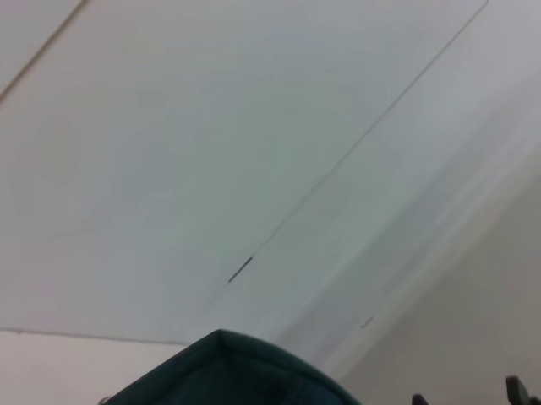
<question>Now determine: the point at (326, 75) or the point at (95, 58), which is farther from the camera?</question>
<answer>the point at (326, 75)</answer>
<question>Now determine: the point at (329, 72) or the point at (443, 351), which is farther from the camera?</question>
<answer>the point at (443, 351)</answer>
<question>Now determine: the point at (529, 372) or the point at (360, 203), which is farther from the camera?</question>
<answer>the point at (529, 372)</answer>
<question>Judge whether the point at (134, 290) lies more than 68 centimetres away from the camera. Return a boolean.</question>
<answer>false</answer>
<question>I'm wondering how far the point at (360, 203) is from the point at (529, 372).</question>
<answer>101.9 centimetres</answer>
